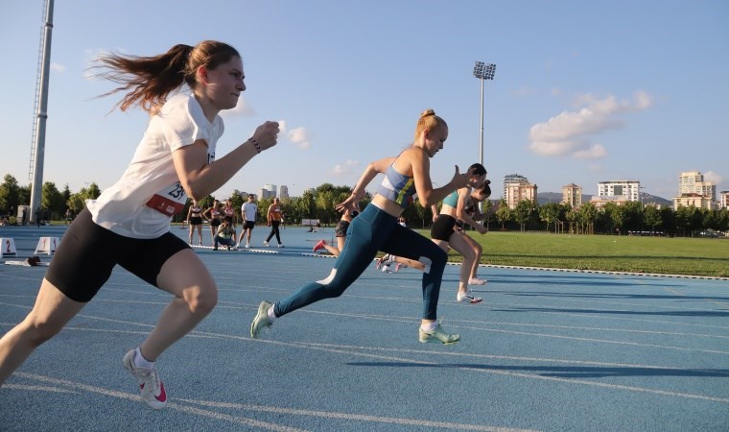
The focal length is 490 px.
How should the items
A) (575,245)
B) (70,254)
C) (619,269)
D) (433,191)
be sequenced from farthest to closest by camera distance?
(575,245) → (619,269) → (433,191) → (70,254)

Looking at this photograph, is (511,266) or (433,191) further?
(511,266)

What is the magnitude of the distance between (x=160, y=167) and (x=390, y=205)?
79.9 inches

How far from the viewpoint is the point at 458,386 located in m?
3.36

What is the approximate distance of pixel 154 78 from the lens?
261cm

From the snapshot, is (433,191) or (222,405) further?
(433,191)

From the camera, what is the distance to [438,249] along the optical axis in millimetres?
4262

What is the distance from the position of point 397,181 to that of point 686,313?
203 inches

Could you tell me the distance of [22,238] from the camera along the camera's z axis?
2047cm

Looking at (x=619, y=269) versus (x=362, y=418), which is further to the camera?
(x=619, y=269)

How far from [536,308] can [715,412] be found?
3712mm

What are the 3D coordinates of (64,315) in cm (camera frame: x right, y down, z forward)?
(-137, 46, 223)

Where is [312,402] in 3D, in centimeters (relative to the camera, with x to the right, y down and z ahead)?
(-32, 115, 298)

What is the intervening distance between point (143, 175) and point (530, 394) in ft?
8.92

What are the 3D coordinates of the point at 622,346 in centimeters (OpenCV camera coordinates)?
(247, 124, 466)

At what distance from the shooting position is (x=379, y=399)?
306 centimetres

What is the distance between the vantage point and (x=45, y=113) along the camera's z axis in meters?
34.1

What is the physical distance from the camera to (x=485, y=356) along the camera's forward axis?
4168mm

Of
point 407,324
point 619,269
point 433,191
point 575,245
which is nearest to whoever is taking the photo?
point 433,191

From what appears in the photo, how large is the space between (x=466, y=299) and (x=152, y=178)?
523 cm

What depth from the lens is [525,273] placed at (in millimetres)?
11523

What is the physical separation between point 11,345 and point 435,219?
6.04 m

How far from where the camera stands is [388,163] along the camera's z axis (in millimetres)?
4734
